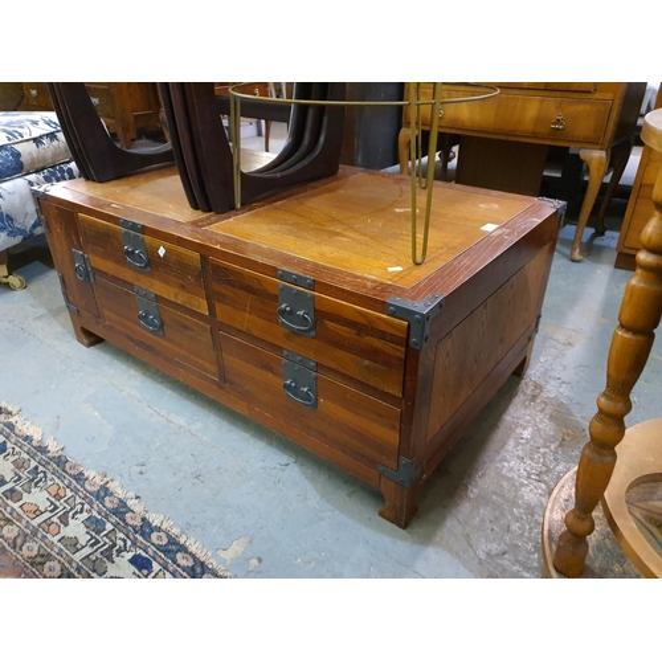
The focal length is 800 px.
(1) How far does the camera sit from the drawer front located at (522, 117)?
1: 2.31 m
2: 4.16 m
Solution: 1: 2.31 m
